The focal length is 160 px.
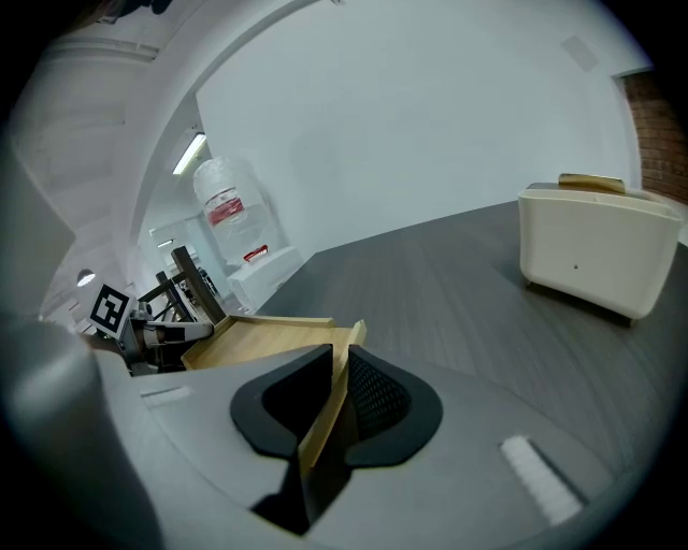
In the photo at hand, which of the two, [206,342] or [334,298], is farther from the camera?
[334,298]

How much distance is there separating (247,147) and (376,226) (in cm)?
71.7

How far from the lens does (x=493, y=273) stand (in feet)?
0.697

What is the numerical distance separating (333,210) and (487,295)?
60.6 centimetres

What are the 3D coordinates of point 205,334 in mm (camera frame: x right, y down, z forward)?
(-212, 98, 195)

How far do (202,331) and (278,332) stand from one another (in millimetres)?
149

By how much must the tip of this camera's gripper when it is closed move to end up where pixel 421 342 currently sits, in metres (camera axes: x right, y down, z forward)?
(0.099, 0.033, 0.069)

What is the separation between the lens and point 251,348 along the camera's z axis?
0.156 metres

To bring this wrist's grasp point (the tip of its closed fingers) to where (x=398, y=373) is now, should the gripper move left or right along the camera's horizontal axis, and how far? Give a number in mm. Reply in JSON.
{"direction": "right", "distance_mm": 33}

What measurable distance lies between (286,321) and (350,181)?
58.8cm

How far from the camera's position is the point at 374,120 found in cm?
46.0

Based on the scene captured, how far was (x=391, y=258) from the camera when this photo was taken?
16.34 inches

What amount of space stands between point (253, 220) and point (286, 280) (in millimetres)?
266

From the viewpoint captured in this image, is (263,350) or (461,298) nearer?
(263,350)

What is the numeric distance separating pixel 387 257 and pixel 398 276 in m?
0.117

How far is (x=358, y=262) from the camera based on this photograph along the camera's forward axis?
1.569 ft

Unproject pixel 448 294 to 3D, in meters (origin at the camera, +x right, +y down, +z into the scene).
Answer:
(0.159, 0.037, 0.223)

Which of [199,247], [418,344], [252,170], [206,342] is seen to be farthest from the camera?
[199,247]

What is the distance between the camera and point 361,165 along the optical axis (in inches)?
21.68

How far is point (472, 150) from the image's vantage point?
16.37 inches

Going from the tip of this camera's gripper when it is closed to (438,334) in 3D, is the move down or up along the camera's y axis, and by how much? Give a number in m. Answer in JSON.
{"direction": "down", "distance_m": 0.025}

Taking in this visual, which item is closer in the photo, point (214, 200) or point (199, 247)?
point (214, 200)

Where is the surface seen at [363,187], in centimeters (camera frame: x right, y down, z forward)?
(7.4, -32.0, 58.6)

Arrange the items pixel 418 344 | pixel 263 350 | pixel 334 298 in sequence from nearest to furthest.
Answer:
pixel 263 350 → pixel 418 344 → pixel 334 298

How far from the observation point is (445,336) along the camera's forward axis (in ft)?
0.548

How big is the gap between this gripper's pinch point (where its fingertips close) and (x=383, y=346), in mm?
113

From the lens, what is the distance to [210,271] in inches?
153.09
